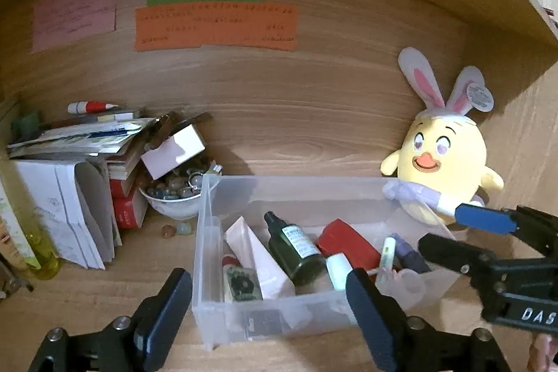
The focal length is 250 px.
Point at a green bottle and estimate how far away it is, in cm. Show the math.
Position in the image: (293, 251)
Edge pixels: (274, 258), (305, 234)
Size in the image = sqrt((305 - 274)**2 + (258 - 234)**2) = 39 px
True size ~ 3.9 cm
Distance = focal length * true size / size in the image = 250 * 3.9 / 39 = 25.0 cm
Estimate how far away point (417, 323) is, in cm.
6.9
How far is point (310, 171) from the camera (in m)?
0.411
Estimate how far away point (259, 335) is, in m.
0.193
